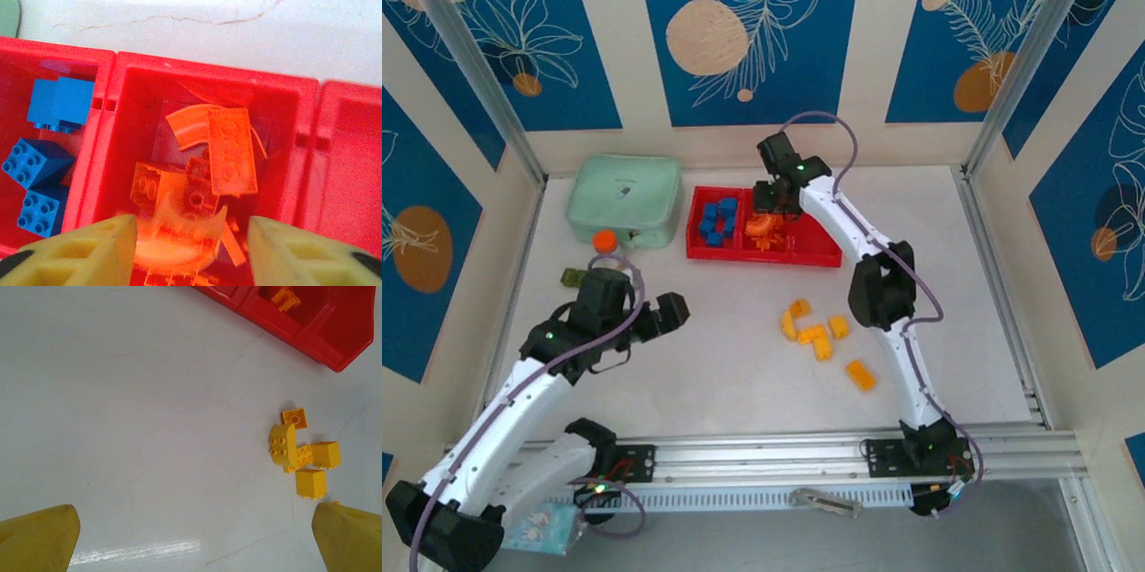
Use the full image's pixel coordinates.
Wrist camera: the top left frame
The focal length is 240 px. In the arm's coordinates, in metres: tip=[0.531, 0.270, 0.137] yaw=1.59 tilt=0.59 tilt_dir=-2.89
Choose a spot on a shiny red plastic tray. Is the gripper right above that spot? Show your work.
Shiny red plastic tray: at (214, 69)
Where the gripper would land: (208, 200)
Gap right in the image ≈ 0.008 m
Gap up in the image ≈ 0.079 m
Image right, in the arm's axes = (cos(yaw), sin(yaw)) = (cos(1.59), sin(1.59)) = (-0.019, 1.000)
Image up, in the arm's axes = (-sin(yaw), cos(yaw)) = (-1.000, -0.019)
Move = gap right · image right + gap up · image up = 0.008 · (-0.019, 1.000) + 0.079 · (-1.000, -0.019) = (-0.079, 0.006) m
New position = tip + move = (0.531, 0.270) + (-0.079, 0.006) = (0.452, 0.276) m
Distance to move = √((-0.079)² + 0.006²) = 0.079 m
Lined up (within 0.02 m)? 0.079 ≥ 0.02, so no
